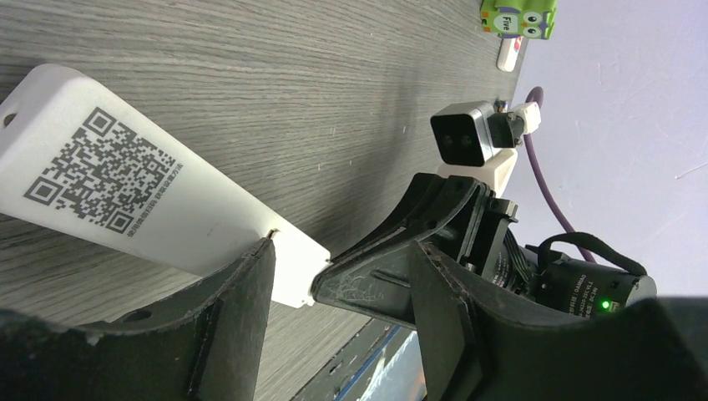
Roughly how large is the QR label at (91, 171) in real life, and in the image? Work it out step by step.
Real span ≈ 2.6 cm
Edges: (62, 147), (143, 213)
Span in pixels = √((143 − 62)² + (213 − 147)²) = 104 px
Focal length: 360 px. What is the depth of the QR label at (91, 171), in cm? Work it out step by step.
Distance = focal length × real span / span in pixels = 360 × 2.6 / 104 = 9.0 cm
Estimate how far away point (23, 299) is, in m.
0.101
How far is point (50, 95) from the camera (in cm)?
8.0
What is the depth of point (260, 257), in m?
0.117
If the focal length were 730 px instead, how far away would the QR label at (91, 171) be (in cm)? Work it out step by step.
Distance = focal length × real span / span in pixels = 730 × 2.6 / 104 = 18.2 cm
